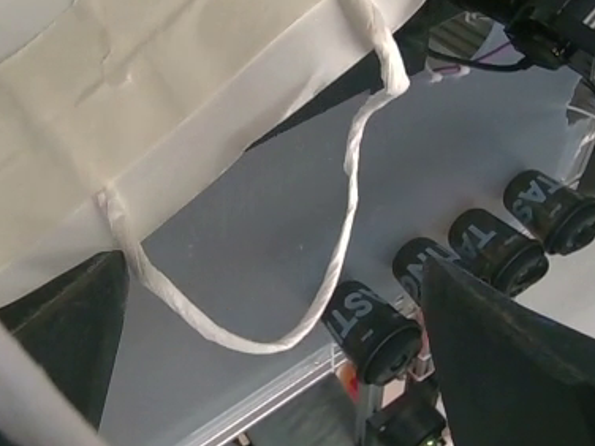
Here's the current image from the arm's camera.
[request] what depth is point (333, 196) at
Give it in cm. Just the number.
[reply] 61.2
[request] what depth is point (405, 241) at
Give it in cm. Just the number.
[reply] 76.7
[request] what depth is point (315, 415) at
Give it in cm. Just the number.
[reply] 113.2
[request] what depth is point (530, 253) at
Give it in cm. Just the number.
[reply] 73.6
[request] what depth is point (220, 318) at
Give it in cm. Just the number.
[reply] 62.6
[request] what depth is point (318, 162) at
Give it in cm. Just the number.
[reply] 56.3
